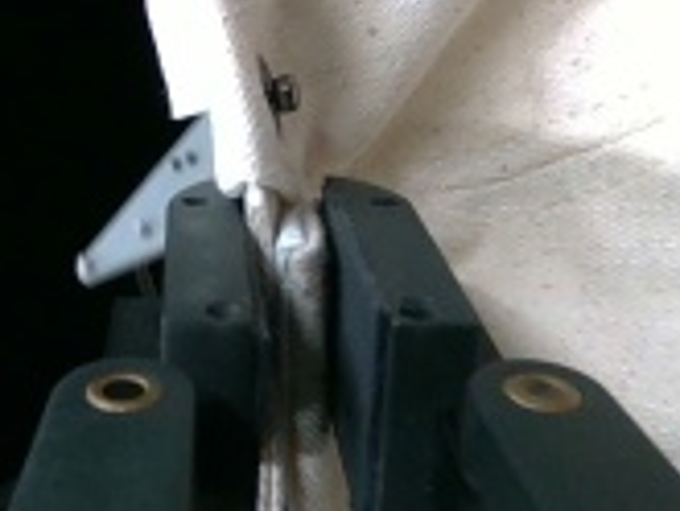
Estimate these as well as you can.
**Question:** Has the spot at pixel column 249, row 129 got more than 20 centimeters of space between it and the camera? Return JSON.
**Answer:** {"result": false}

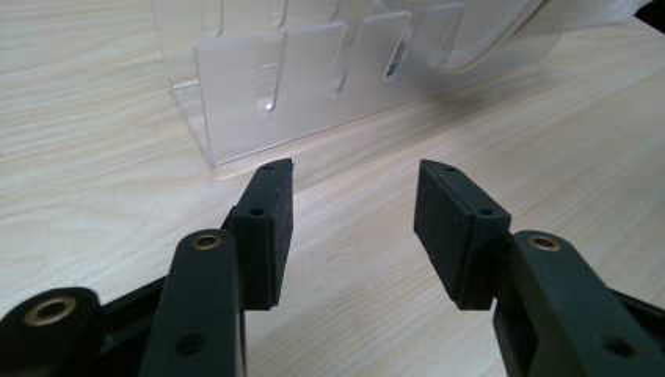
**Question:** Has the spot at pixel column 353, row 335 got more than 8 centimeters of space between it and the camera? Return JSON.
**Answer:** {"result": true}

